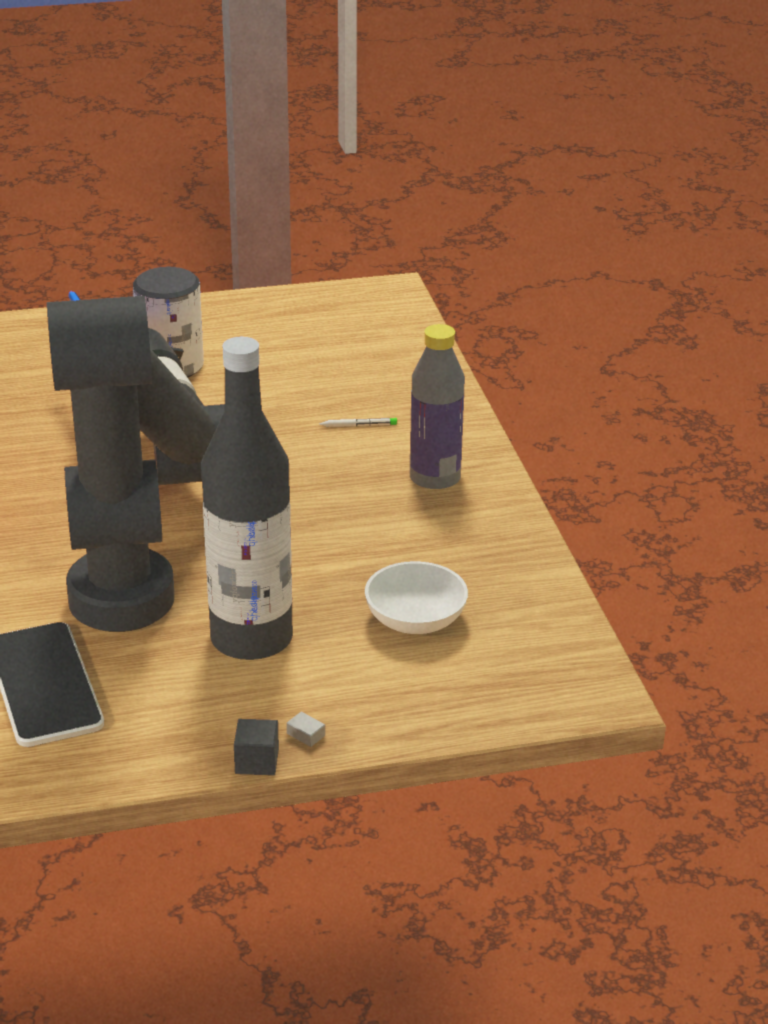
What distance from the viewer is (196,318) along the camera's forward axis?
203.6 centimetres

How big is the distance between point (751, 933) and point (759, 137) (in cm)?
302.9

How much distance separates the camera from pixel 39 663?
1623 millimetres

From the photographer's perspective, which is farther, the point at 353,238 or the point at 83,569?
the point at 353,238

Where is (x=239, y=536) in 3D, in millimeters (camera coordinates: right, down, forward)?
(-124, 21, 1569)

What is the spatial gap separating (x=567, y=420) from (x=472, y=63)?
83.42 inches

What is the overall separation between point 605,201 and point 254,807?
136.08 inches

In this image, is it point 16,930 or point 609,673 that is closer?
point 609,673

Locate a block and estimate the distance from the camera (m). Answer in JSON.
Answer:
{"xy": [306, 729], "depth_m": 1.545}

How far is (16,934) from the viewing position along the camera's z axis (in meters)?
2.613

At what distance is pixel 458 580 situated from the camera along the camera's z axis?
169.9cm

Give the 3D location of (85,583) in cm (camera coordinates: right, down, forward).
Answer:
(-27.5, 6.6, 167.8)

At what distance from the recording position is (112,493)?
5.272 feet

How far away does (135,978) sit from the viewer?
2.548 metres

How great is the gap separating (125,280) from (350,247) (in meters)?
0.565

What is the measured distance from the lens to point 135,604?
165.9 cm

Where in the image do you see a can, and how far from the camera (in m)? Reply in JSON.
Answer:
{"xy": [174, 311], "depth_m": 2.010}

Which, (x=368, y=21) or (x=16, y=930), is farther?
(x=368, y=21)

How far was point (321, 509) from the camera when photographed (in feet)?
6.061
